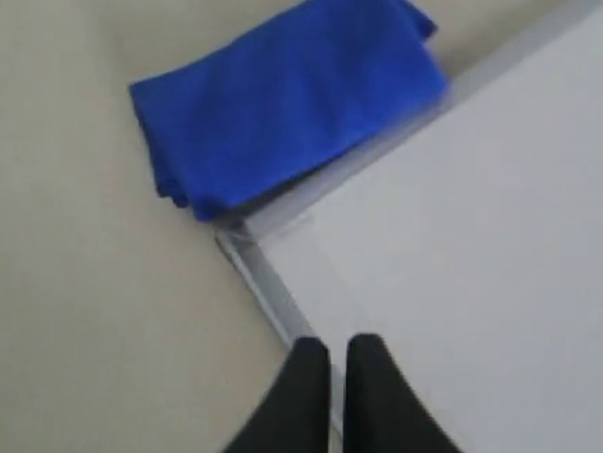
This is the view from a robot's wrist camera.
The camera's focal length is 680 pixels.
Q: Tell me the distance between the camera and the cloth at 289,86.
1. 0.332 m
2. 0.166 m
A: 1
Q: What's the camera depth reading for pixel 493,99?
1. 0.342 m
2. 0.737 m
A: 1
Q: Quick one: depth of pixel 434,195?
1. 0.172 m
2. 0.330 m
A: 2
